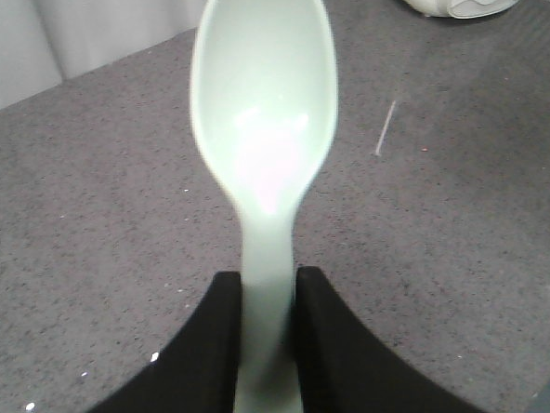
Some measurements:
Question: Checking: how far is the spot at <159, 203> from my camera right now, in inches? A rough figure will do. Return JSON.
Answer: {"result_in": 20}

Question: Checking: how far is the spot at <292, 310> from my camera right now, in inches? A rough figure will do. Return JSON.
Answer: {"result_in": 5}

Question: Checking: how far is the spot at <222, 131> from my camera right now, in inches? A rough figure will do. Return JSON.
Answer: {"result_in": 5}

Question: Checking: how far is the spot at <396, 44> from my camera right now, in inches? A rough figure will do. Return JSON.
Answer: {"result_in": 27}

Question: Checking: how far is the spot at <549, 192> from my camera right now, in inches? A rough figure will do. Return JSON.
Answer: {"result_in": 22}

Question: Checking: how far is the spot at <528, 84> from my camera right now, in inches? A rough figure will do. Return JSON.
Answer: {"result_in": 26}

